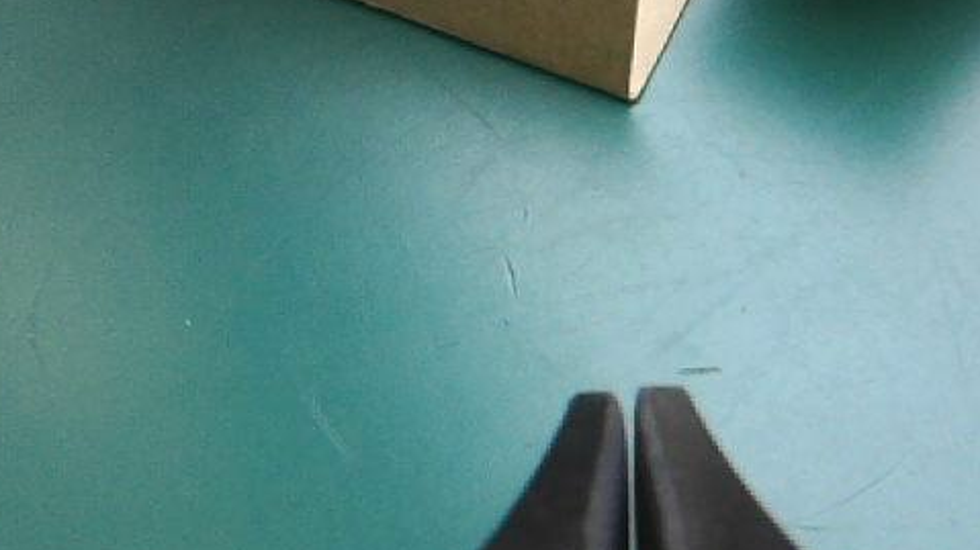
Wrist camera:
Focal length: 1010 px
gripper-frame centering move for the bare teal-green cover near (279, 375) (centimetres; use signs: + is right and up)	-8.1, -5.3
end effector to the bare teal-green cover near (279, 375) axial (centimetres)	11.1
